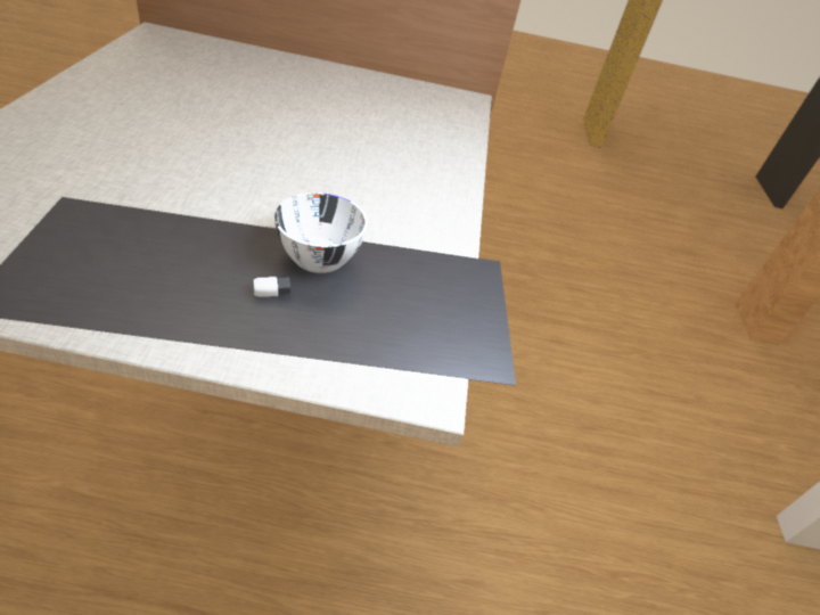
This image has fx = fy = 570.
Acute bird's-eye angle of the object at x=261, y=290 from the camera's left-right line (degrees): 14°
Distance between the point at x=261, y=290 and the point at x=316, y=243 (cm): 14.0 cm
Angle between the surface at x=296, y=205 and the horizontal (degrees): 80°
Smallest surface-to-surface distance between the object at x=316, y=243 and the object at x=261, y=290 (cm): 2.9 cm
